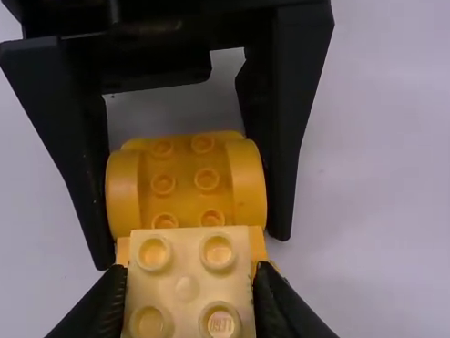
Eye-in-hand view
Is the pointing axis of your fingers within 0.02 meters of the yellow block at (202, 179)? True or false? True
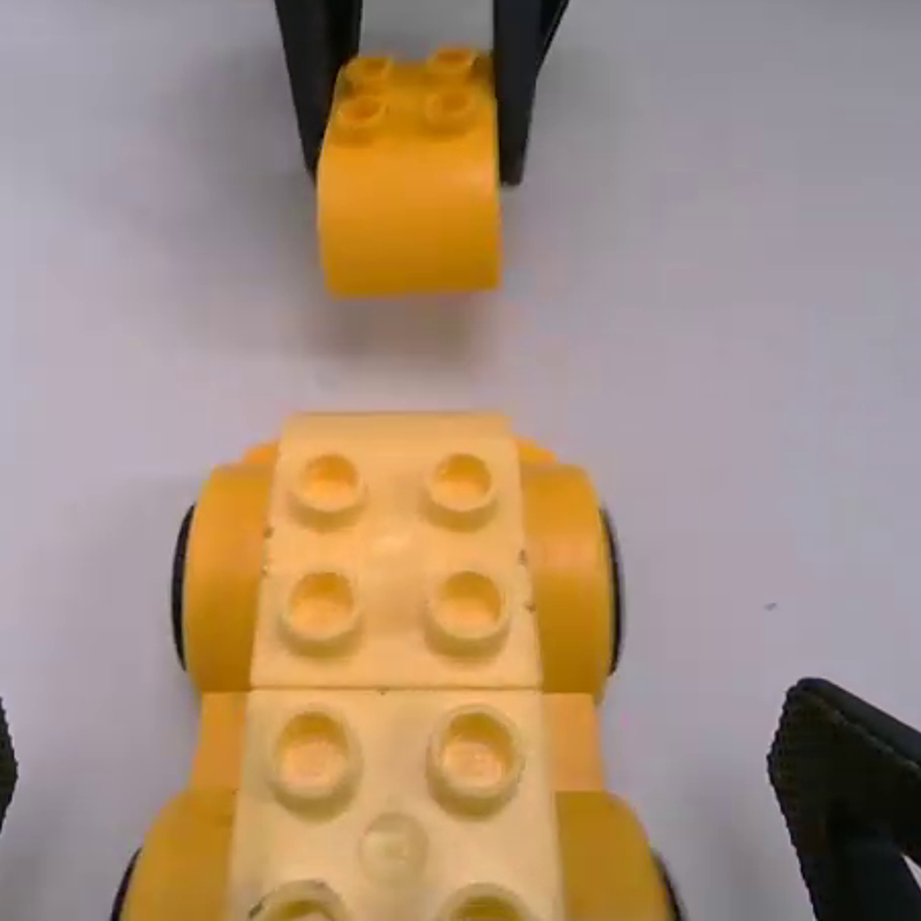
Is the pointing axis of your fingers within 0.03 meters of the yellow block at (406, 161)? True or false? False
